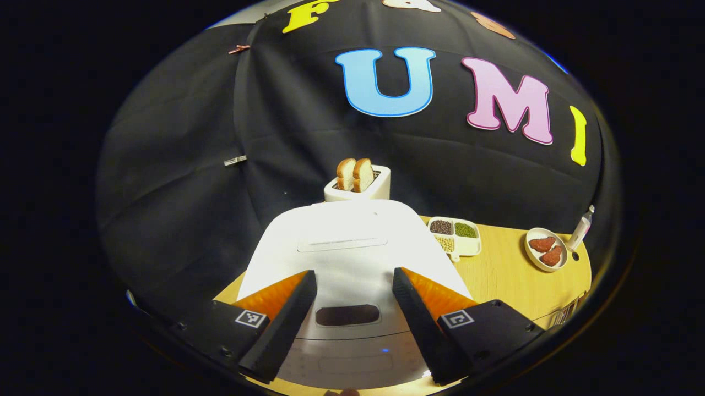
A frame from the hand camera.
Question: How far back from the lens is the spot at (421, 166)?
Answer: 52.5 centimeters

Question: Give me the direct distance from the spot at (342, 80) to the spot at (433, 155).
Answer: 41.6 centimeters

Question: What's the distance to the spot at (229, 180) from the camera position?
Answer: 64.2 centimeters

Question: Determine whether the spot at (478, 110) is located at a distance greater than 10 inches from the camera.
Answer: Yes

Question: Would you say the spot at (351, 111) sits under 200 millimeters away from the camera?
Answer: No

